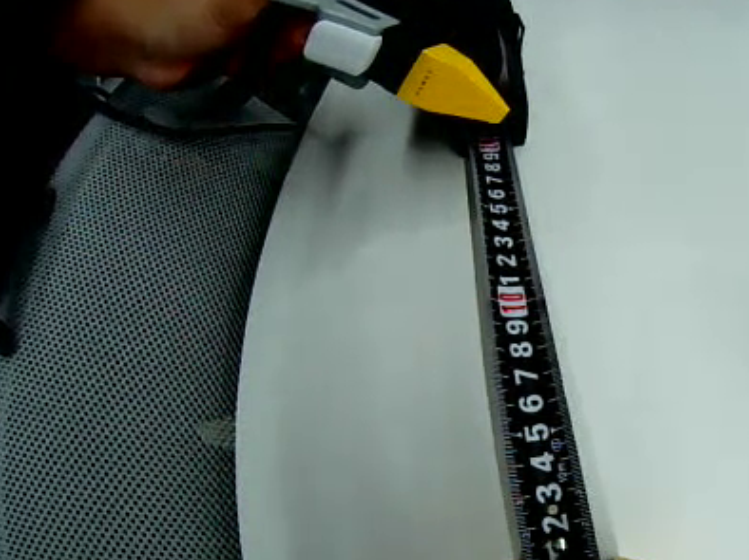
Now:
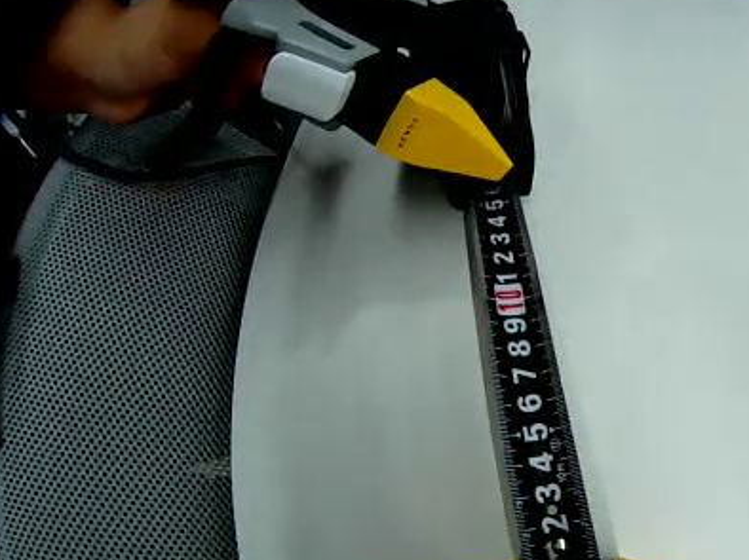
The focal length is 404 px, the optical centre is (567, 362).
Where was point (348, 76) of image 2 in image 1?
[377, 39]
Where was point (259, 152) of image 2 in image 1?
[282, 121]
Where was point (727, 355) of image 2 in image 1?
[700, 279]
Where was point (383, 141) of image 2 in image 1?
[403, 90]
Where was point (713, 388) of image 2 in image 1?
[688, 305]
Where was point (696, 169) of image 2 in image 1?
[674, 134]
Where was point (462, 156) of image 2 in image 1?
[468, 102]
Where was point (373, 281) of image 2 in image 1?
[383, 222]
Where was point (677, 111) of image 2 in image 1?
[659, 89]
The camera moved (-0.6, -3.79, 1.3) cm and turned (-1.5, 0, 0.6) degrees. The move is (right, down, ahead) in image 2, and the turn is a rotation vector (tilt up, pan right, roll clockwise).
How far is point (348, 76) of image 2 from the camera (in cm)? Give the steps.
In image 1: (377, 39)
Lens distortion: too large to triangulate
Estimated depth ~ 9.3 cm
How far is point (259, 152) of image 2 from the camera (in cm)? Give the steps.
In image 1: (282, 121)
Lens distortion: too large to triangulate
Estimated depth ~ 18.4 cm
